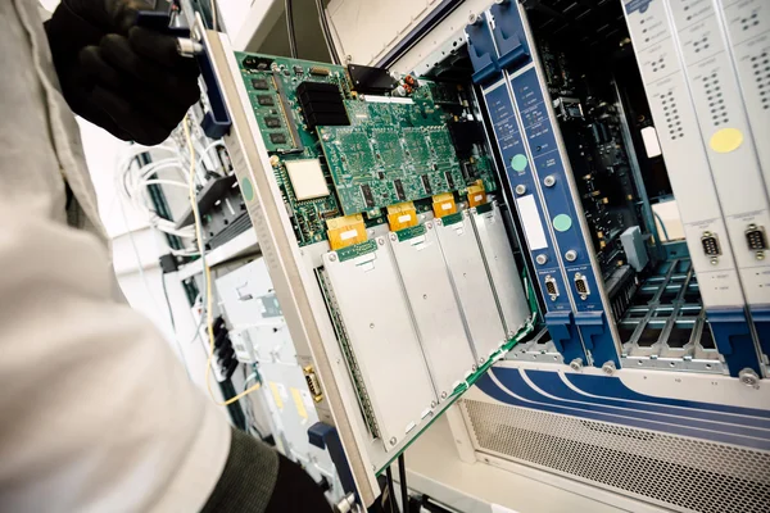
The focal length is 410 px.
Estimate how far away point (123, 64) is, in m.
0.26
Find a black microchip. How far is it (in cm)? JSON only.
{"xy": [322, 104], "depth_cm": 38.9}
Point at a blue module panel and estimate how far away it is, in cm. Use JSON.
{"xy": [562, 216], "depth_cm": 42.8}
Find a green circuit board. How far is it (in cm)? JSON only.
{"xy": [357, 148], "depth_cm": 41.4}
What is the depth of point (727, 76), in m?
0.31
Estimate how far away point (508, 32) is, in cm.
41.3
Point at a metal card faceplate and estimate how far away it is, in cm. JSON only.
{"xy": [383, 340], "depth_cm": 37.2}
